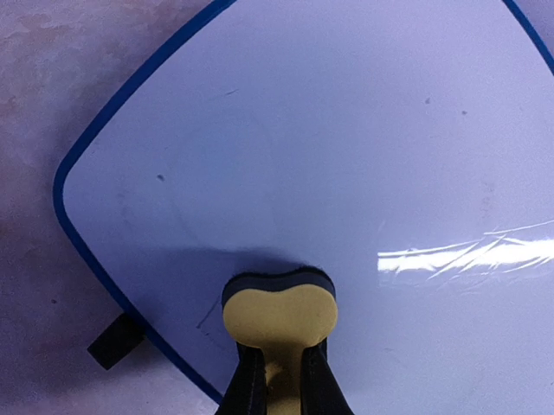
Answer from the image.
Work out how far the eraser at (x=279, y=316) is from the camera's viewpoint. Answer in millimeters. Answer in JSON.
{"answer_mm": 86}
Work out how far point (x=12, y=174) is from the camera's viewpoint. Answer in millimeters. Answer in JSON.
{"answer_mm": 117}
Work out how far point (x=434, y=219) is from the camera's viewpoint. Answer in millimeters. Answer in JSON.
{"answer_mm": 97}
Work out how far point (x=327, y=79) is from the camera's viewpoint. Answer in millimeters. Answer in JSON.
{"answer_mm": 93}
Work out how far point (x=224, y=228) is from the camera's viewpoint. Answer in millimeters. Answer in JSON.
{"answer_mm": 103}
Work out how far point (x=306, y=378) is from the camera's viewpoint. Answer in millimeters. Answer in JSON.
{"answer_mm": 73}
